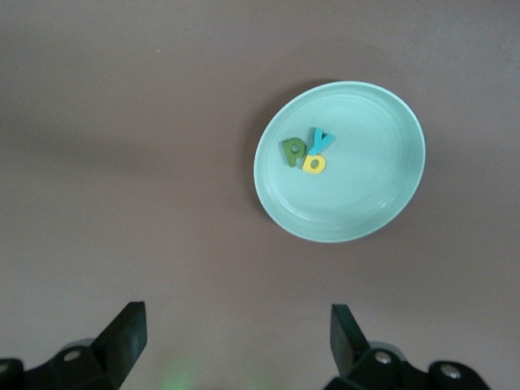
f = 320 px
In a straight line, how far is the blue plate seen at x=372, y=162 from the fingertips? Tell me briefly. 0.281 m in a straight line.
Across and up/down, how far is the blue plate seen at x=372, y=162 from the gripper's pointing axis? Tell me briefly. Move 0.147 m to the right and 0.075 m up.
